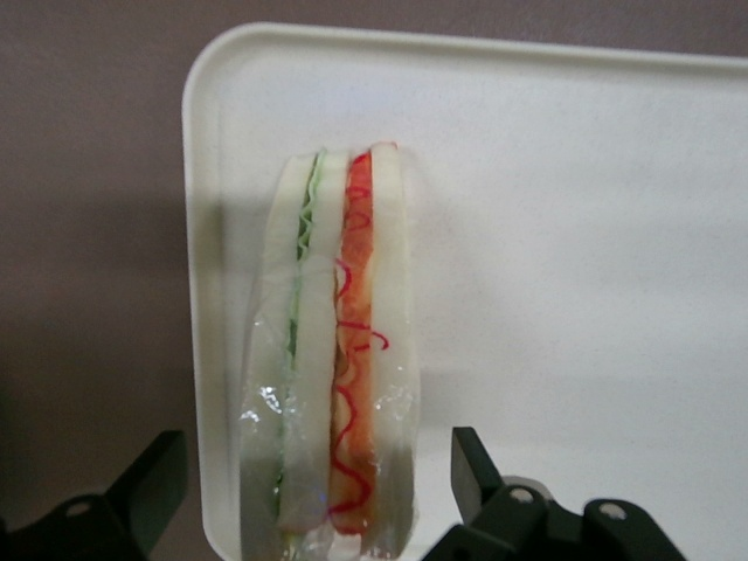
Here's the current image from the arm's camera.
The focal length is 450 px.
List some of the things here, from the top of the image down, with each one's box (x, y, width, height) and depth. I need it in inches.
1. white tray: [183, 25, 565, 535], 7.7 in
2. wrapped sandwich: [240, 144, 178, 417], 5.0 in

